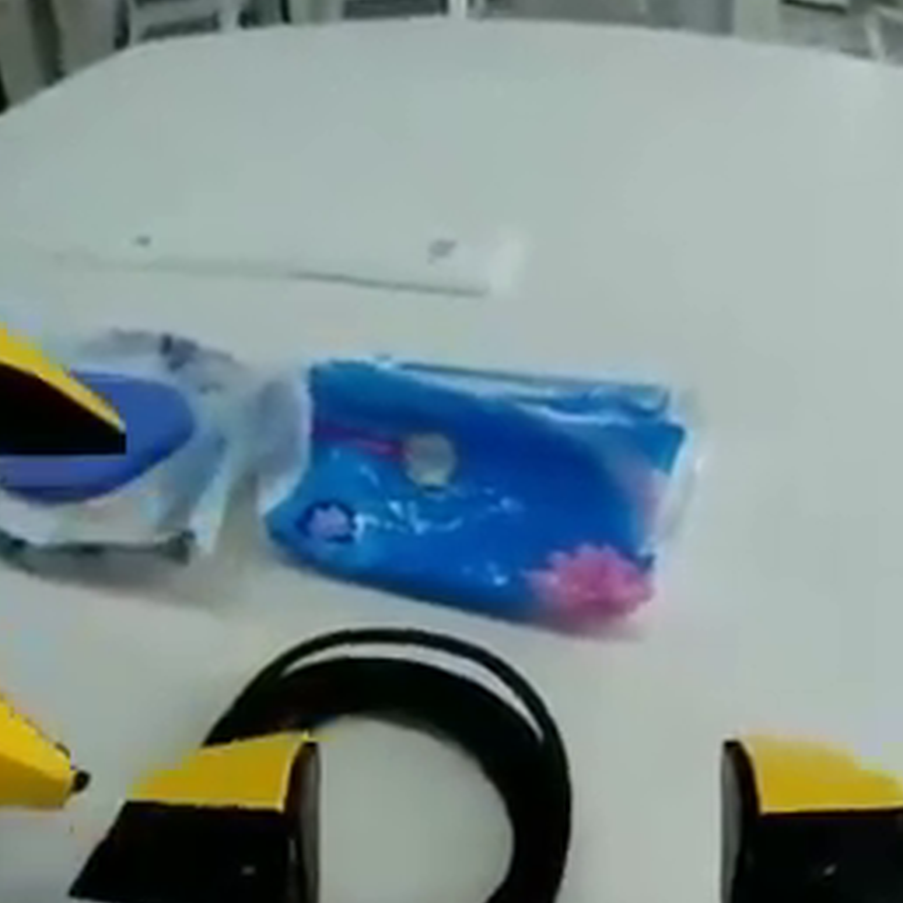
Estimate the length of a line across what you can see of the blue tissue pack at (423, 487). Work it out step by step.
Actual size: about 13.6 cm
Edges: (276, 474), (673, 511)
Size in the image = sqrt((673 - 276)^2 + (511 - 474)^2) = 399 px
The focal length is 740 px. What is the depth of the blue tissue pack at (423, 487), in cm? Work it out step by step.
Depth = focal length * actual size / size in the image = 740 * 13.6 / 399 = 25.2 cm
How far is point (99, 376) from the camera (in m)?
0.310
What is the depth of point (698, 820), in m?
0.171
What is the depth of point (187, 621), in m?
0.224
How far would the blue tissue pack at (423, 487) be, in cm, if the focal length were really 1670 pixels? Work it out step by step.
Depth = focal length * actual size / size in the image = 1670 * 13.6 / 399 = 56.9 cm
